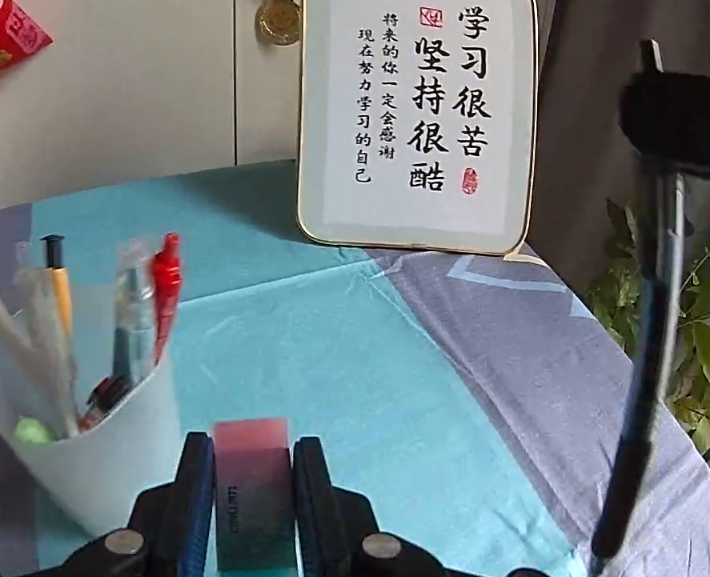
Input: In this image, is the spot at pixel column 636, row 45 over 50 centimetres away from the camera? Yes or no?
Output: Yes
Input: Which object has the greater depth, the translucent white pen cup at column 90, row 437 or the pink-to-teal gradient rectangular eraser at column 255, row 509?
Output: The translucent white pen cup
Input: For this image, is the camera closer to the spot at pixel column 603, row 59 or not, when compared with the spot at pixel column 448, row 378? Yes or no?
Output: No
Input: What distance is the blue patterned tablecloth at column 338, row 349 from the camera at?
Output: Approximately 29.7 centimetres
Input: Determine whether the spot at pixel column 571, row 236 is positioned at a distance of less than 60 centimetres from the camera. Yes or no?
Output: No
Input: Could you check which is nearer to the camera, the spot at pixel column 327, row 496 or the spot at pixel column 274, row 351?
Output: The spot at pixel column 327, row 496
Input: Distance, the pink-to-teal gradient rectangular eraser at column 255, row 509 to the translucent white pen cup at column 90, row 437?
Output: Approximately 6.3 centimetres
